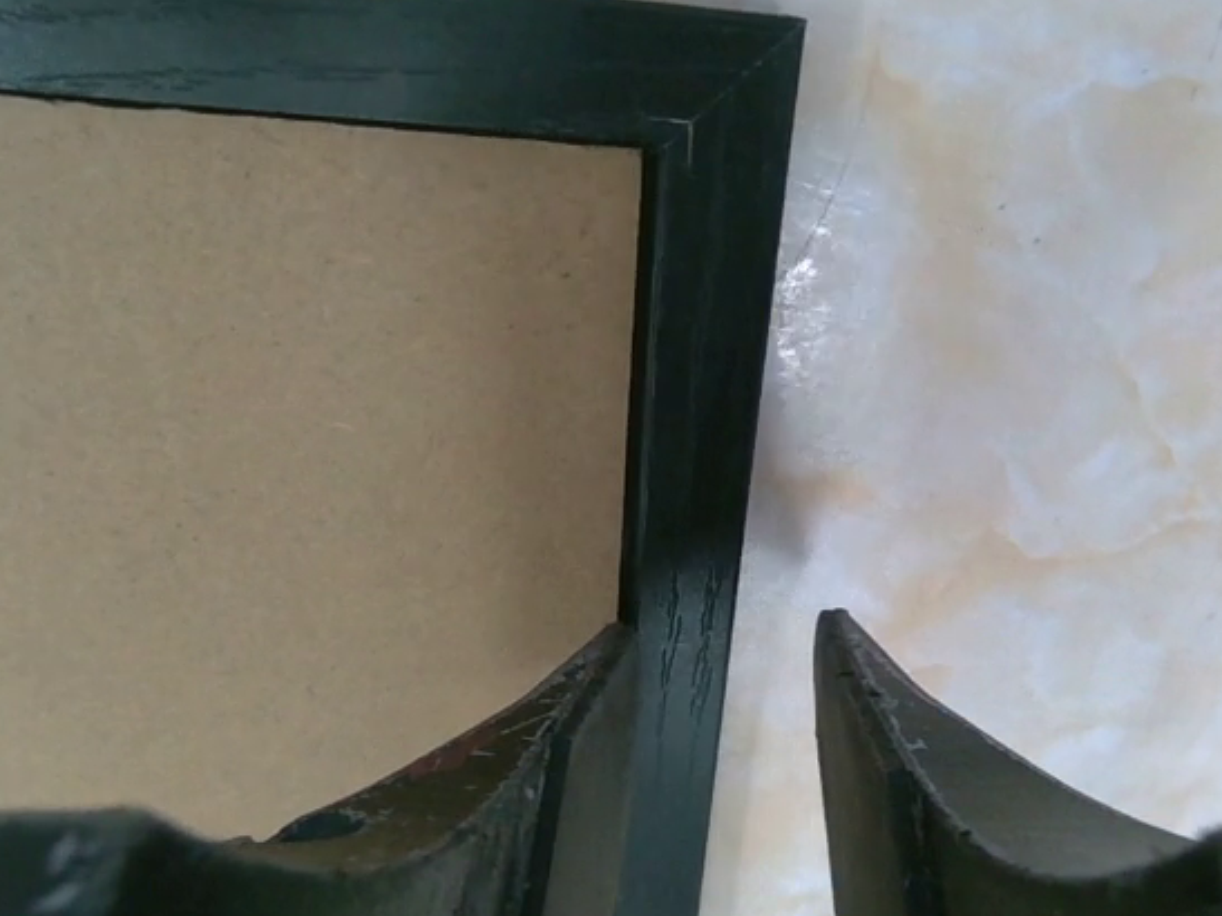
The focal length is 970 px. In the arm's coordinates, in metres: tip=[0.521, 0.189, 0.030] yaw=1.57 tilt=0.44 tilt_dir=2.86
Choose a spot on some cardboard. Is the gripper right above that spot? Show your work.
Cardboard: at (211, 351)
Where the gripper would land: (713, 608)
Offset right in the image: about -0.067 m
Offset up in the image: about 0.044 m
Image right, in the arm's axes = (cos(yaw), sin(yaw)) = (cos(1.57), sin(1.57)) = (0.001, 1.000)
Image up, in the arm's axes = (-sin(yaw), cos(yaw)) = (-1.000, 0.001)
Move = offset right * image right + offset up * image up = -0.067 * (0.001, 1.000) + 0.044 * (-1.000, 0.001) = (-0.044, -0.067) m
New position = tip + move = (0.521, 0.189) + (-0.044, -0.067) = (0.477, 0.122) m
Distance to move = sqrt((-0.044)^2 + (-0.067)^2) = 0.080 m
Lined up (within 0.02 m)? 0.080 >= 0.02, so no
